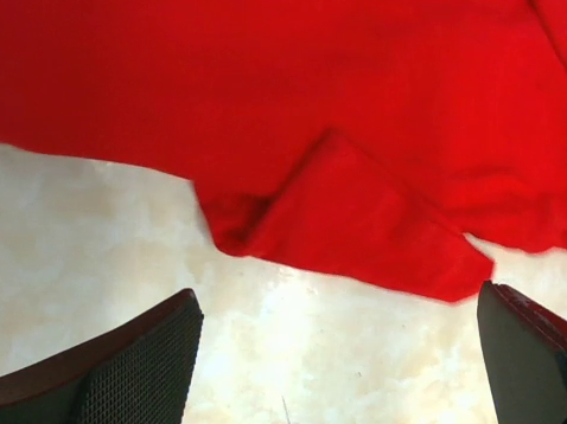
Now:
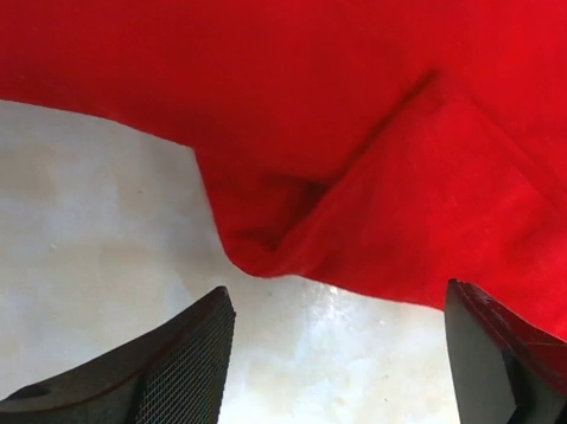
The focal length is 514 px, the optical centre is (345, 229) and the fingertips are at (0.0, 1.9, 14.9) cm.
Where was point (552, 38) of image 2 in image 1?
[398, 105]
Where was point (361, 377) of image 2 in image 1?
[304, 331]
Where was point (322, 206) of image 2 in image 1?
[270, 213]
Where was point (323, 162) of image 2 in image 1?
[269, 186]
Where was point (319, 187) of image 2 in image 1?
[269, 202]
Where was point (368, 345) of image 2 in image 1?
[308, 307]
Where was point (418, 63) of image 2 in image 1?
[319, 124]
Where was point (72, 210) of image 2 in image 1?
[122, 224]
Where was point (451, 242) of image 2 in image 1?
[353, 232]
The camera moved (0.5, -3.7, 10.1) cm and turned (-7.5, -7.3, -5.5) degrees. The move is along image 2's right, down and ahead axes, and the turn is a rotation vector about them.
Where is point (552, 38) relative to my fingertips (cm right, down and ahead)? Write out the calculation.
In image 1: (398, 105)
Lens distortion: small
Without the rotation = (398, 105) rotated by (7.5, 7.3, 5.5) degrees = (485, 37)
Disparity in x = 485 − 552 = -67 px
Pixels from centre = 485 − 345 = 140 px
Depth = (focal length × move right − pixels from centre × move ahead) / disparity = (514 × 0.5 − 140 × 10.1) / (-67) = (257 − 1414) / (-67) = -1157 / (-67) = 17.3 cm
Right of the camera = (x − centre x) × depth / focal length = (552 − 345) × 17.3 / 514 = 7.0 cm
Down from the camera = (y − centre y) × depth / focal length = (38 − 229) × 17.3 / 514 = -6.4 cm
Offset = (right, down, depth) − fingertips = (7.0, -6.4, 17.3) − (0.0, 1.9, 14.9) = (7.0, -8.3, 2.4) cm
Between the fingers? no
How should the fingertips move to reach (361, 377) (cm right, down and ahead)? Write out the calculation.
In image 1: (304, 331)
Lens distortion: small
Without the rotation = (304, 331) rotated by (7.5, 7.3, 5.5) degrees = (364, 261)
Disparity in y = 261 − 377 = -116 px
Pixels from centre = 261 − 229 = 32 px
Depth = (focal length × move down − pixels from centre × move ahead) / disparity = (514 × (-3.7) − 32 × 10.1) / (-116) = (-1901.8 − 323.2) / (-116) = -2225 / (-116) = 19.2 cm
Right of the camera = (x − centre x) × depth / focal length = (361 − 345) × 19.2 / 514 = 0.6 cm
Down from the camera = (y − centre y) × depth / focal length = (377 − 229) × 19.2 / 514 = 5.5 cm
Offset = (right, down, depth) − fingertips = (0.6, 5.5, 19.2) − (0.0, 1.9, 14.9) = (0.6, 3.6, 4.3) cm
Between the fingers? no
